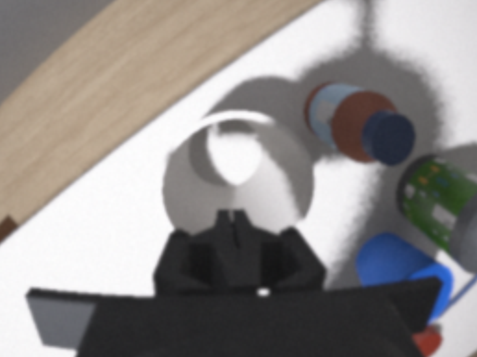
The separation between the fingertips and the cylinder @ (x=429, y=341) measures 14.7 inches.
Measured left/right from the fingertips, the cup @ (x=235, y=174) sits 0.5 inches to the right.
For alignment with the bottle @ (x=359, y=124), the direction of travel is right.
